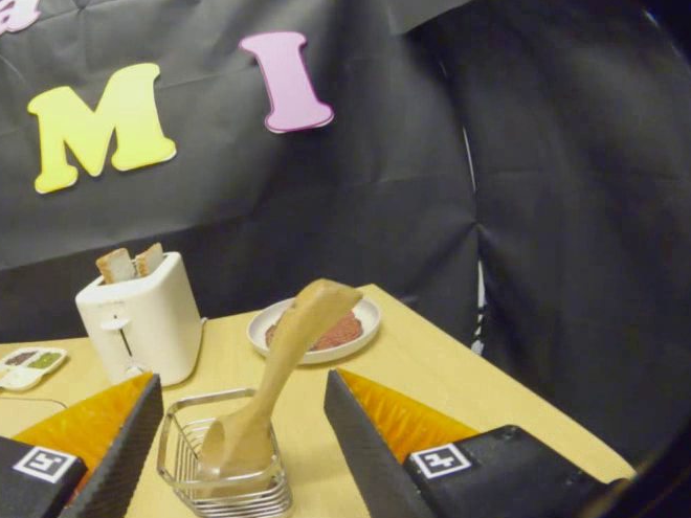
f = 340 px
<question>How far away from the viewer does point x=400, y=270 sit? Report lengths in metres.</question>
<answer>approximately 0.915 metres</answer>
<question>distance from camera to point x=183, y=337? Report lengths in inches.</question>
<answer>approximately 16.0 inches</answer>
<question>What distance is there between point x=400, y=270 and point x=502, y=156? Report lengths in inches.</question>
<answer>approximately 17.2 inches</answer>
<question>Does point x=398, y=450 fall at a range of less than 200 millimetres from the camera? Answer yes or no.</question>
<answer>yes</answer>
